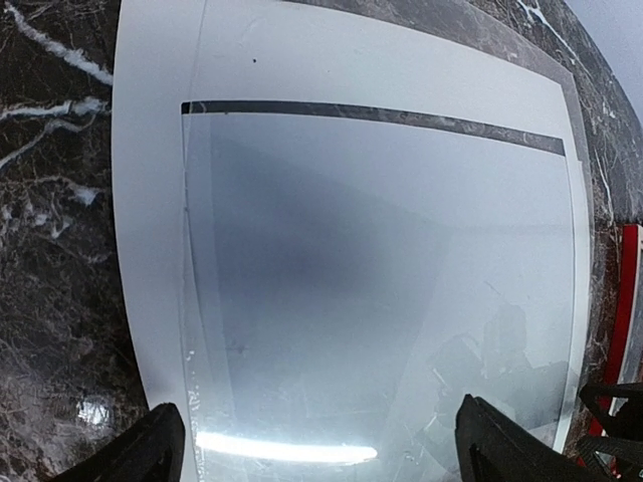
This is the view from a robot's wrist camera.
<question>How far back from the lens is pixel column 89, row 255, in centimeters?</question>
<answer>Pixel column 89, row 255 sits about 10.2 cm away.</answer>
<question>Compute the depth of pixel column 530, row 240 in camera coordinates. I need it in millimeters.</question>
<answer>187 mm from the camera.</answer>
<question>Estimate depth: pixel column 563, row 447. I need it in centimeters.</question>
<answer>I'd estimate 23.9 cm.</answer>
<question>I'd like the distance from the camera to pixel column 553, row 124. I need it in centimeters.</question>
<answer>It's 20.3 cm away.</answer>
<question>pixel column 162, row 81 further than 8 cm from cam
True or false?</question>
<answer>true</answer>
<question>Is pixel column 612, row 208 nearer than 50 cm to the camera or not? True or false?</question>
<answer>true</answer>
